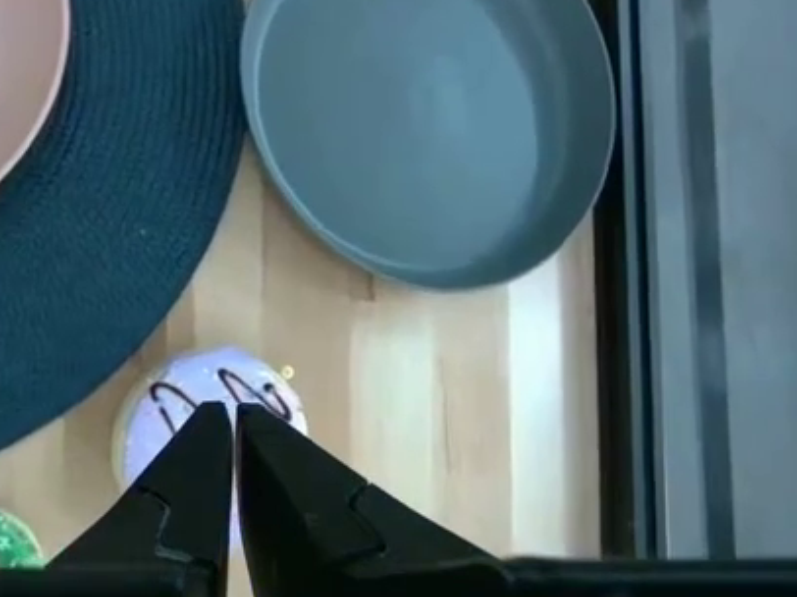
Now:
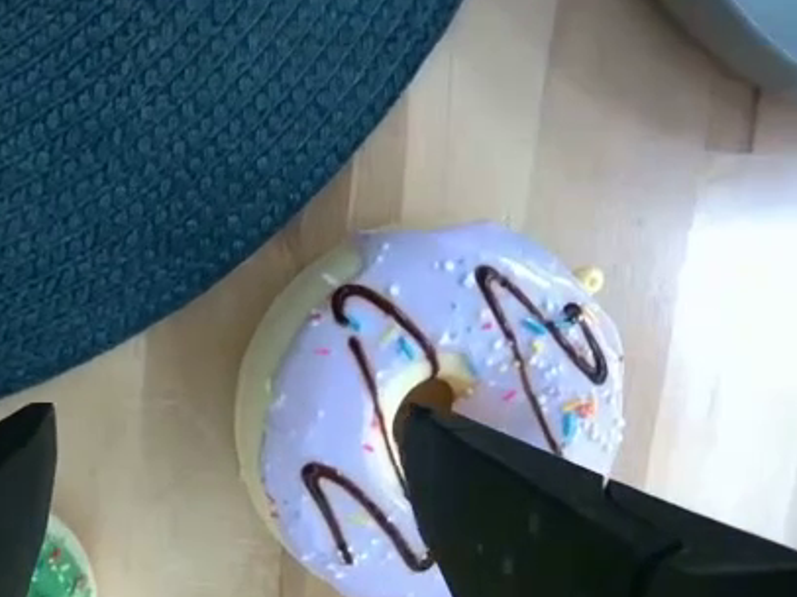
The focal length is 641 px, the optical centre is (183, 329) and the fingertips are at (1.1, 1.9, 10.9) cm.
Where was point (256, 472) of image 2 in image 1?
[120, 470]
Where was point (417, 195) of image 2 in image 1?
[202, 334]
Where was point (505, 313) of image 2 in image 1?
[235, 390]
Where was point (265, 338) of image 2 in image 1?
[123, 413]
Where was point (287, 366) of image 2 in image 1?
[131, 422]
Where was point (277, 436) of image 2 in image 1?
[129, 453]
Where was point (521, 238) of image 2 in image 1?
[247, 353]
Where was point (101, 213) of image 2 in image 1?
[36, 356]
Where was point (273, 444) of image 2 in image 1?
[127, 461]
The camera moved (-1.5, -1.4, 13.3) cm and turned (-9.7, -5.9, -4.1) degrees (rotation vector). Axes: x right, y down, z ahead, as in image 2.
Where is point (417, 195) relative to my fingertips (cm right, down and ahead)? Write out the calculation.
In image 1: (202, 334)
Lens distortion: small
Corrected for the turn = (202, 334) rotated by (9.7, 5.9, 4.1) degrees = (273, 228)
Parallax in x = 273 − 417 = -144 px
Pixels from centre = 273 − 183 = 90 px
Depth = (focal length × move right − pixels from centre × move ahead) / parallax = (641 × (-1.5) − 90 × 13.3) / (-144) = (-961.5 − 1197) / (-144) = -2158.5 / (-144) = 15.0 cm
Right of the camera = (x − centre x) × depth / focal length = (417 − 183) × 15.0 / 641 = 5.5 cm
Down from the camera = (y − centre y) × depth / focal length = (195 − 329) × 15.0 / 641 = -3.1 cm
From the fingertips = (right, down, depth) − fingertips = (5.5, -3.1, 15.0) − (1.1, 1.9, 10.9) = (4.4, -5.0, 4.1) cm
Between the fingers? no
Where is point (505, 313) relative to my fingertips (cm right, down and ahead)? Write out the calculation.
In image 1: (235, 390)
Lens distortion: small
Corrected for the turn = (235, 390) rotated by (9.7, 5.9, 4.1) degrees = (301, 287)
Parallax in x = 301 − 505 = -204 px
Pixels from centre = 301 − 183 = 118 px
Depth = (focal length × move right − pixels from centre × move ahead) / parallax = (641 × (-1.5) − 118 × 13.3) / (-204) = (-961.5 − 1569.4) / (-204) = -2530.9 / (-204) = 12.4 cm
Right of the camera = (x − centre x) × depth / focal length = (505 − 183) × 12.4 / 641 = 6.2 cm
Down from the camera = (y − centre y) × depth / focal length = (313 − 329) × 12.4 / 641 = -0.3 cm
From the fingertips = (right, down, depth) − fingertips = (6.2, -0.3, 12.4) − (1.1, 1.9, 10.9) = (5.1, -2.2, 1.5) cm
Between the fingers? no
